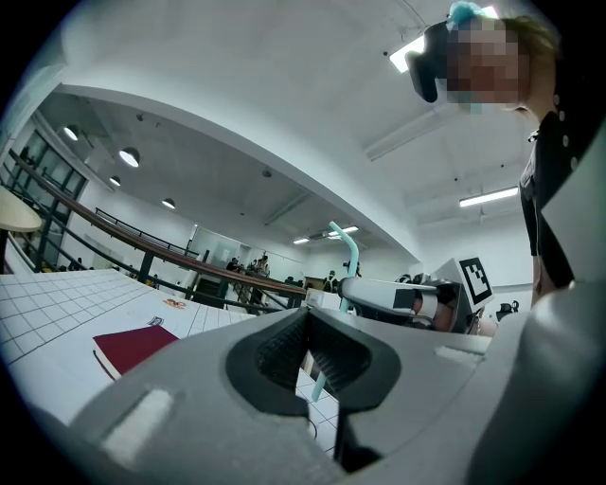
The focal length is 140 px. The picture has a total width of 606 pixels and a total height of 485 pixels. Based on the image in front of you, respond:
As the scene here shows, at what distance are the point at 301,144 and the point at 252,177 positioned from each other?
2746mm

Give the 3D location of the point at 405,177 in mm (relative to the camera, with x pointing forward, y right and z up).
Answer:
(2458, 2094, 1284)

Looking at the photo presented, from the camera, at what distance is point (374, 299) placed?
137 millimetres

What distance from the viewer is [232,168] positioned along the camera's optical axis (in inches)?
137.13

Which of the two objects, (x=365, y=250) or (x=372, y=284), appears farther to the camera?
(x=365, y=250)

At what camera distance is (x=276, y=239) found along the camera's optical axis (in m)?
5.369

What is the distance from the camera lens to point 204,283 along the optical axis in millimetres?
4810

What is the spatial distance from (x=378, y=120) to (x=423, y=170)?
1351mm

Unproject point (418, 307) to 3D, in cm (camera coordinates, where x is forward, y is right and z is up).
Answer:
(12.0, 12.1, -7.2)

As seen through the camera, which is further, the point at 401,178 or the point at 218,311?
the point at 401,178

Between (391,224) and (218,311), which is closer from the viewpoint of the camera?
(218,311)

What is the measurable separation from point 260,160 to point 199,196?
15.975 ft

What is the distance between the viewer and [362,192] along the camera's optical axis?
199.1cm

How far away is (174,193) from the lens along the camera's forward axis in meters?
4.151

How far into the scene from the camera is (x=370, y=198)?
2.106 metres

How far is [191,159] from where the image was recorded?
3234mm

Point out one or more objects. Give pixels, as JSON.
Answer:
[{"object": "straw", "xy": [353, 255]}]

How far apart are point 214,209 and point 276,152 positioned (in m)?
4.772
